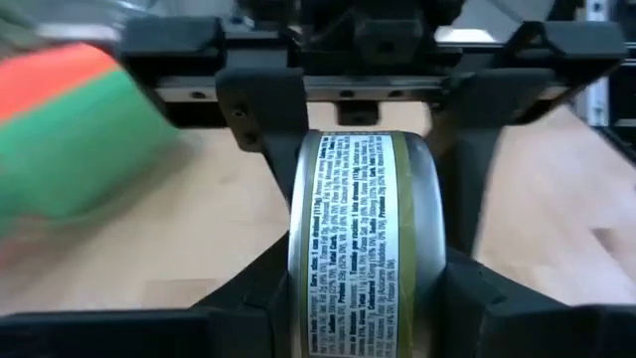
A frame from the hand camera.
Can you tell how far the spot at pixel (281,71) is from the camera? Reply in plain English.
The spot at pixel (281,71) is at a depth of 10.6 centimeters.
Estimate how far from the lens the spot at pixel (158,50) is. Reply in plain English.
Measured from the camera, the spot at pixel (158,50) is 10.2 centimeters away.
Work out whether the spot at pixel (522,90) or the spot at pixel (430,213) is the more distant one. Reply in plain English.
Between the spot at pixel (522,90) and the spot at pixel (430,213), the one lying at greater depth is the spot at pixel (522,90).
